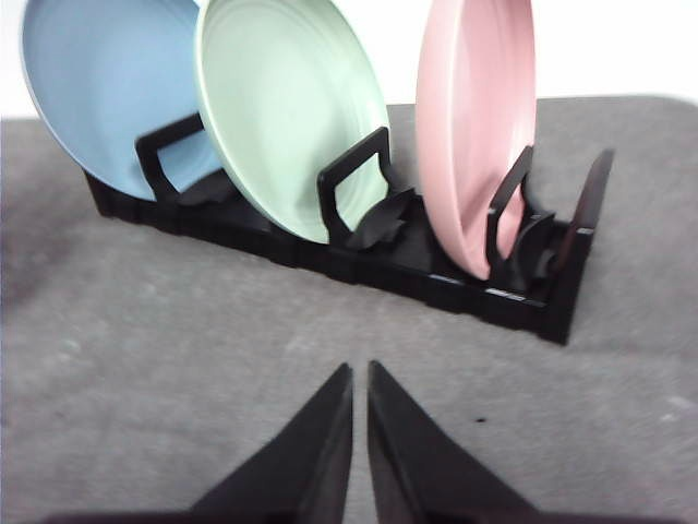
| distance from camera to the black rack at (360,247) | 349 millimetres |
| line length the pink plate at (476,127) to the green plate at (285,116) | 139 millimetres |
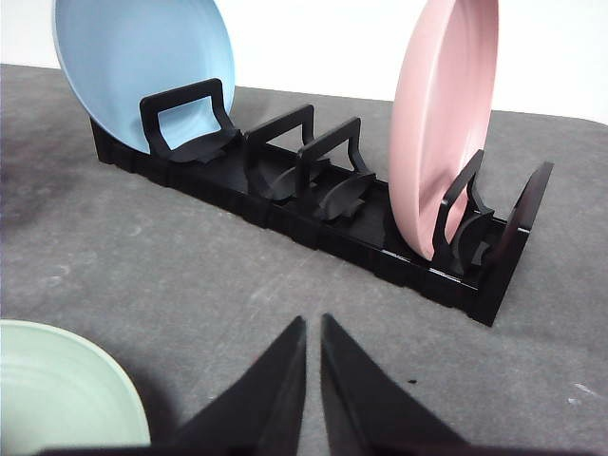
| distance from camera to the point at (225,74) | 483 millimetres |
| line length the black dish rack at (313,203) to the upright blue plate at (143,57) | 233 millimetres |
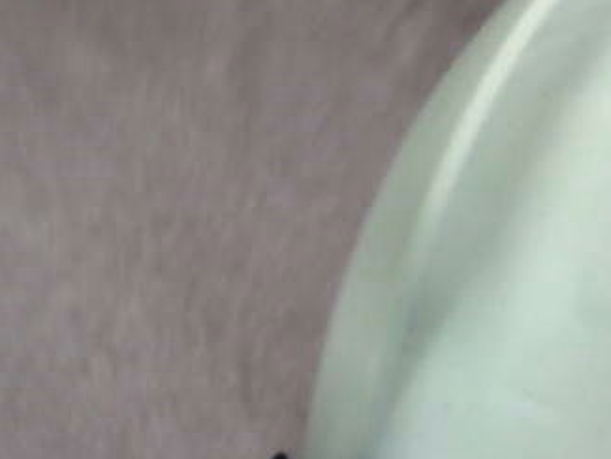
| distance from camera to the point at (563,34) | 141 millimetres |
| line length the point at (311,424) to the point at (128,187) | 181 millimetres |
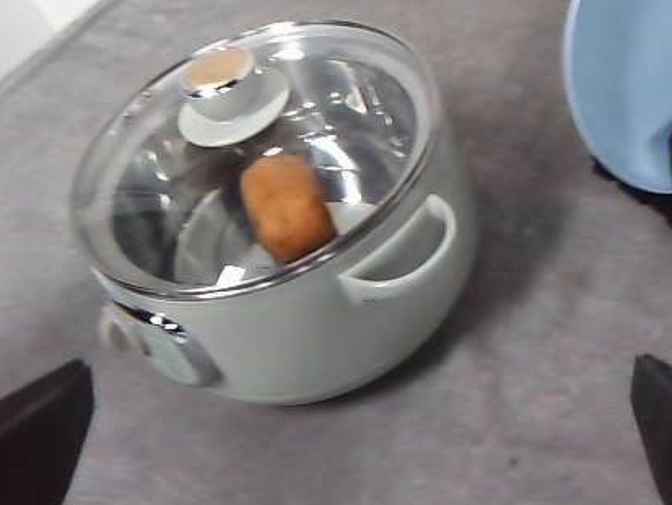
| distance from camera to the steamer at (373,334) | 417 millimetres |
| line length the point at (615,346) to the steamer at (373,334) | 151 millimetres |
